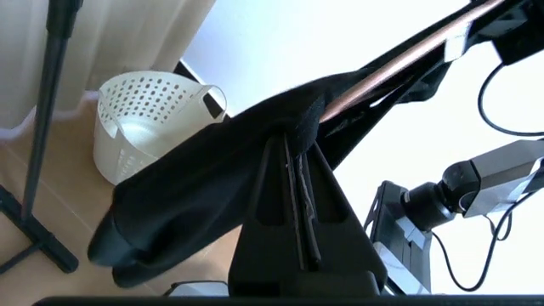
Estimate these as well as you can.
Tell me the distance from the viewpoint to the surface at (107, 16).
81.2 centimeters.
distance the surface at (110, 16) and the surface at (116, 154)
41.8 centimeters.
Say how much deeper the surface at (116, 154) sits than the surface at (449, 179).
33.8 centimeters.
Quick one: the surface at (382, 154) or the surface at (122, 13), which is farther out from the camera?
The surface at (382, 154).
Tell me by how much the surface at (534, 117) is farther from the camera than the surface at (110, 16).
13.3 centimeters.
